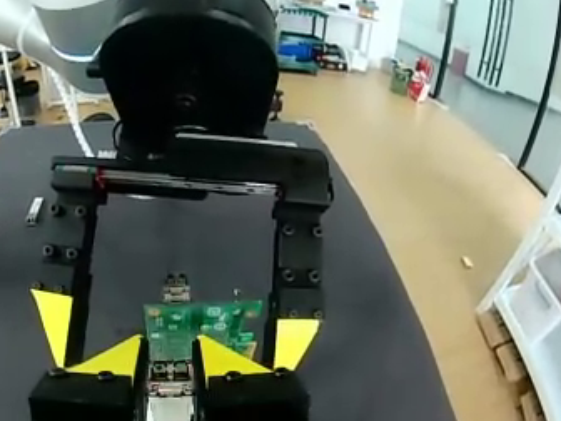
Question: Give me the range from the camera to the point at x=454, y=104.
Answer: approximately 3.86 m

Question: Report the depth value at the point at x=409, y=84.
Answer: approximately 3.73 m

Question: How far would I have to move to get from the point at x=454, y=104 to the point at x=409, y=84 in a straight line?
Answer: approximately 0.69 m

